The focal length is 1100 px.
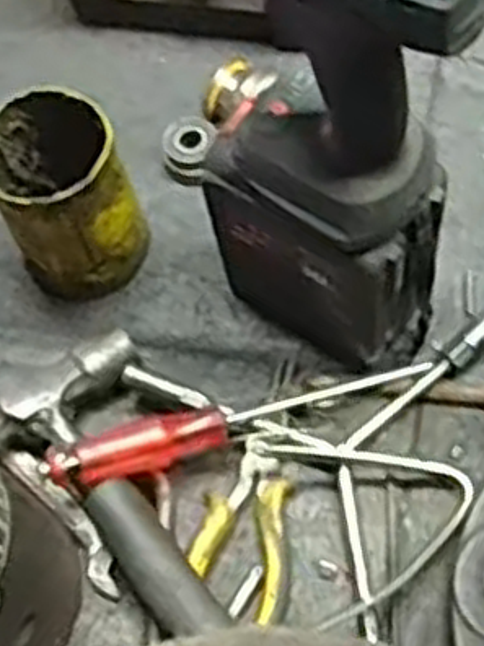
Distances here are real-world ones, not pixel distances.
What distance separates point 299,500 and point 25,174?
24.6cm

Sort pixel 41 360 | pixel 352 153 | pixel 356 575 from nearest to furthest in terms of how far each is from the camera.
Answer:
pixel 352 153 < pixel 356 575 < pixel 41 360

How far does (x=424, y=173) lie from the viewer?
1.726 ft

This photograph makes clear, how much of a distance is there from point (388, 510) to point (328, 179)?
0.663ft

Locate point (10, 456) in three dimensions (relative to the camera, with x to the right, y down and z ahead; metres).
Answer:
(-0.127, 0.073, 0.634)

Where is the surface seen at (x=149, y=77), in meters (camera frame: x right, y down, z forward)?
(-0.064, -0.171, 0.763)

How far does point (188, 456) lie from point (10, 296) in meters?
0.165

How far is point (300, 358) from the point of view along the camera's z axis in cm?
65.6

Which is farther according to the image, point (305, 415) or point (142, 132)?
point (142, 132)

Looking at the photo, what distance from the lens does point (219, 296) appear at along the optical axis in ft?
2.233

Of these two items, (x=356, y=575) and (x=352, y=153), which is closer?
(x=352, y=153)

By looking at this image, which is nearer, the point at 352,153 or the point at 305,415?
the point at 352,153

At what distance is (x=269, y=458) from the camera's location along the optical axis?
610mm

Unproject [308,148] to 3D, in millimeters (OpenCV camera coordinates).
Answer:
(31, -82, 510)

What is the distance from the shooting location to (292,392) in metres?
0.634

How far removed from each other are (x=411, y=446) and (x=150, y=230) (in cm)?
21.3

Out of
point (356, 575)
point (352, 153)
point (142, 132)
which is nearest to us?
point (352, 153)

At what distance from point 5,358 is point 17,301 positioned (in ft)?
0.125

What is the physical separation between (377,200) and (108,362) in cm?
20.7

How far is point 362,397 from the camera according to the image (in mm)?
635

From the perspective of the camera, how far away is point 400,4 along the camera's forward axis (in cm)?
36.8

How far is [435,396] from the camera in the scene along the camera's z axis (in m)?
0.630

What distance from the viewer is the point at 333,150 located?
502 mm
